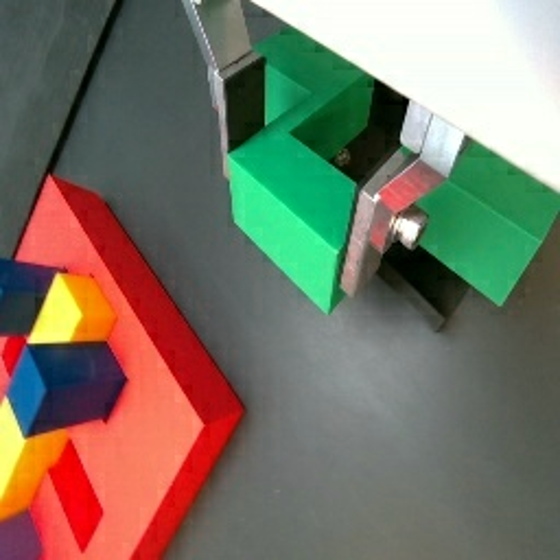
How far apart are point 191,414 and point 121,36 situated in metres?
0.316

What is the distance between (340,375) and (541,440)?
0.365 feet

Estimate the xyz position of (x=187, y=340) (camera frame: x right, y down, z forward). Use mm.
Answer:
(-68, 34, 269)

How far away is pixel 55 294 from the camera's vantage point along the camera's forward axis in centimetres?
24.3

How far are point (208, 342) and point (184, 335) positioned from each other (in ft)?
0.066

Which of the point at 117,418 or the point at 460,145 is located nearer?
the point at 460,145

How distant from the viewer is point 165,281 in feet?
1.005

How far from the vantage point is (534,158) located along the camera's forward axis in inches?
2.39

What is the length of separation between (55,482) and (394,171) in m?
0.307

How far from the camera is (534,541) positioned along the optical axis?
7.05 inches

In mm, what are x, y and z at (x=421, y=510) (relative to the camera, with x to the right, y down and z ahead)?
(88, 103, 203)

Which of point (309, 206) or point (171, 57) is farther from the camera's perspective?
point (171, 57)

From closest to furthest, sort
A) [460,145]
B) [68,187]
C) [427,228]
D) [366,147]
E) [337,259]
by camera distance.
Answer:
[460,145] < [337,259] < [427,228] < [366,147] < [68,187]

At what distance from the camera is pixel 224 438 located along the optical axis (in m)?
0.254

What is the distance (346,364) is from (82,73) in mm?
361

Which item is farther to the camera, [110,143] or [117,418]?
[110,143]

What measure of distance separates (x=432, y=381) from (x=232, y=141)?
0.156 meters

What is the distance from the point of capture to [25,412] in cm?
20.2

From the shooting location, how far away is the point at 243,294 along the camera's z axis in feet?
0.883

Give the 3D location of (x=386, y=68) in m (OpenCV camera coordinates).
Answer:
(0.024, -0.035, 0.074)

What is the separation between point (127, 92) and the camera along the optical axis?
0.348 meters

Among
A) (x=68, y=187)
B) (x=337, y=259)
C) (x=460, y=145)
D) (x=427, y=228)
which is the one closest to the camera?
(x=460, y=145)

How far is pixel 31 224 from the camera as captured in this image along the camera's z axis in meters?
0.311
